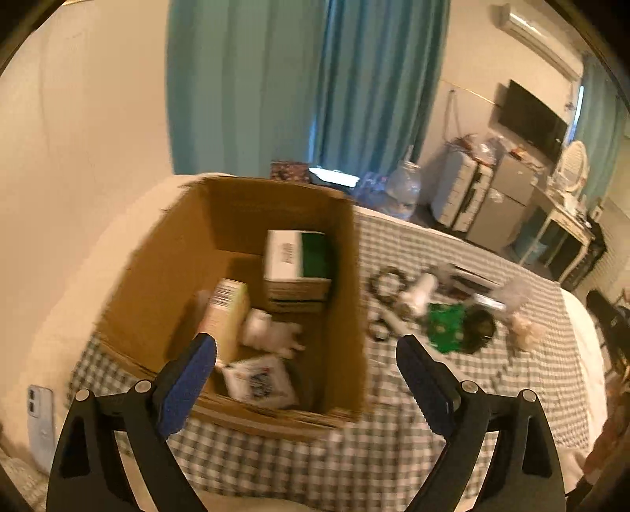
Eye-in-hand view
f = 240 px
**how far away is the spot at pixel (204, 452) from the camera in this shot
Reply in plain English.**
About 19.4cm from the camera.

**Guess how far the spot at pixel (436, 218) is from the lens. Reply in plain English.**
161.0cm or so.

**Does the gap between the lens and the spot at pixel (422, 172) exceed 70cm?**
yes

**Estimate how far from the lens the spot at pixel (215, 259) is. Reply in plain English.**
Roughly 38.7cm from the viewpoint.

